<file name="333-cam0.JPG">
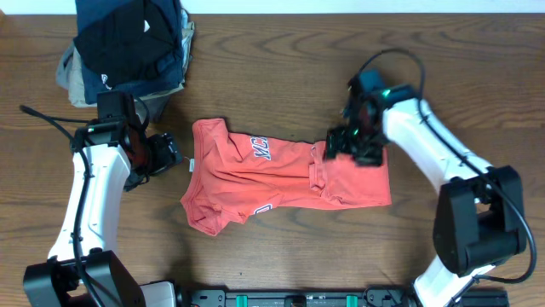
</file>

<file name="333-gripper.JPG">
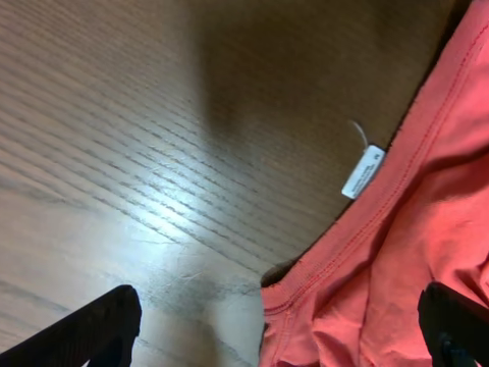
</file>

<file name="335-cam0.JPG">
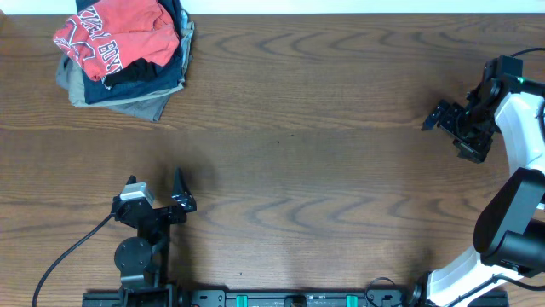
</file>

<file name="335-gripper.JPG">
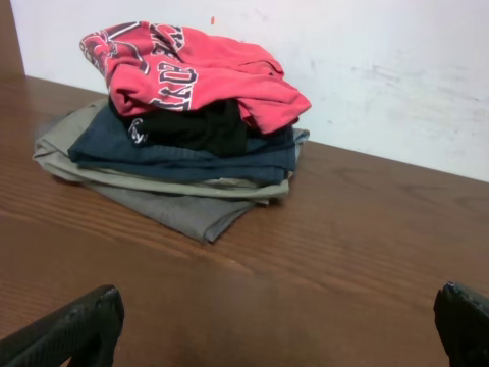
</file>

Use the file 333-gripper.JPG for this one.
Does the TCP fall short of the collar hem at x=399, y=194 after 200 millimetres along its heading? nope
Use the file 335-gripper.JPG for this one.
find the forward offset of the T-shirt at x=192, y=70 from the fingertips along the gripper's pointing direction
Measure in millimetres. 317 millimetres
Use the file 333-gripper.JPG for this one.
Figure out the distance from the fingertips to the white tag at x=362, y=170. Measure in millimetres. 111 millimetres
